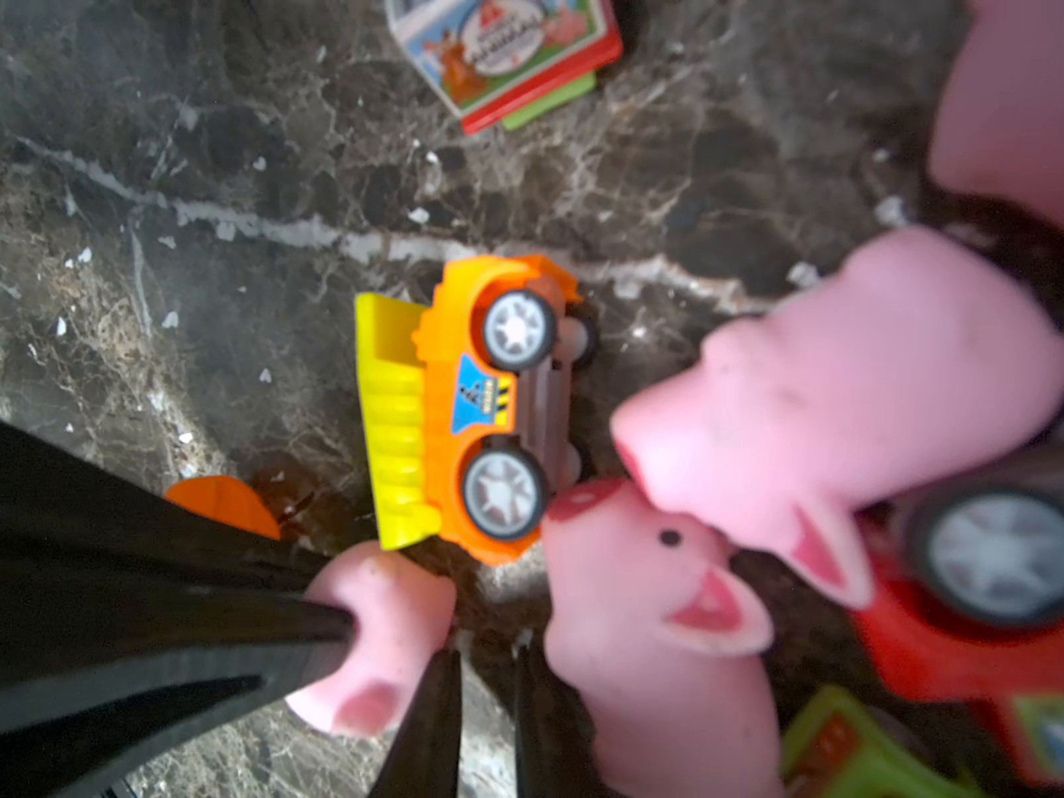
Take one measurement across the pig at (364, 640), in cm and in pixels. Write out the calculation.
Actual size ≈ 3.7 cm
Opposite edges: (318, 730), (406, 559)
Apparent size = sqrt((406 - 318)^2 + (730 - 559)^2) = 192 px
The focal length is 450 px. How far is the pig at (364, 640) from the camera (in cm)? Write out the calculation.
Distance from the camera = focal length * actual size / apparent size = 450 * 3.7 / 192 = 8.7 cm
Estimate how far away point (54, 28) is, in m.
0.161
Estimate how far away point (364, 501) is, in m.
0.114
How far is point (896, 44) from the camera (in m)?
0.066
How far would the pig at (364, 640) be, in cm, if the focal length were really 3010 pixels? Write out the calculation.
Distance from the camera = focal length * actual size / apparent size = 3010 * 3.7 / 192 = 58.0 cm
